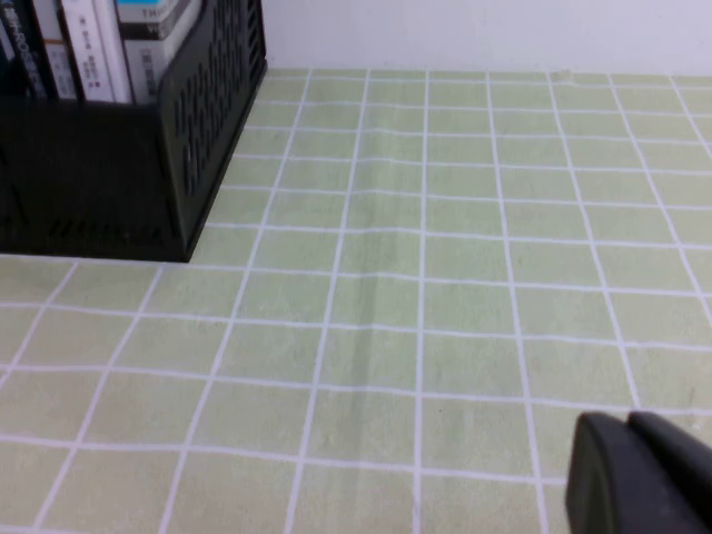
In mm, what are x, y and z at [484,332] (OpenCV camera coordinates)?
(69, 29, 339)

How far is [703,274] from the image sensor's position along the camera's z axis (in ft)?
1.22

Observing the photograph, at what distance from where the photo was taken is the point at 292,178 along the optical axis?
44.2cm

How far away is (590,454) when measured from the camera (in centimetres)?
10.4

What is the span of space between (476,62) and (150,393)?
1.276 feet

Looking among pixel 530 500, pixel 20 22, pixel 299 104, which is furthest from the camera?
pixel 299 104

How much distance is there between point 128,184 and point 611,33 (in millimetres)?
399

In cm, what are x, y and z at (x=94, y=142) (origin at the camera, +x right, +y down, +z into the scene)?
(-12.2, -6.4, 32.5)

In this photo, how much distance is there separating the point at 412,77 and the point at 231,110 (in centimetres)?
16.7

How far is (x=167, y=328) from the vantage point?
1.111 feet

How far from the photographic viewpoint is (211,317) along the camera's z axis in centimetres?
34.5

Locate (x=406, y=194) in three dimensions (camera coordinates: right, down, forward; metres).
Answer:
(0.038, -0.052, 0.429)

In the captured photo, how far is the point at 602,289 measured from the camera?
0.36 m

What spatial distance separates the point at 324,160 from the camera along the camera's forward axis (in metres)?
0.46

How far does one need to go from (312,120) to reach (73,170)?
0.20m

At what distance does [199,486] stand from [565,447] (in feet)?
0.51

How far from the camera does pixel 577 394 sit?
31.1cm

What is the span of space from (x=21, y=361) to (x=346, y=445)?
0.16 metres

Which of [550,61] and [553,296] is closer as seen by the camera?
[553,296]

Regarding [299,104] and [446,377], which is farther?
[299,104]

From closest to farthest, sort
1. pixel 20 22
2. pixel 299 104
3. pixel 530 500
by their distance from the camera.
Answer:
pixel 530 500
pixel 20 22
pixel 299 104

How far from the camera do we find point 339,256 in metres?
0.38

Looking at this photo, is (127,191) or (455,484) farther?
(127,191)
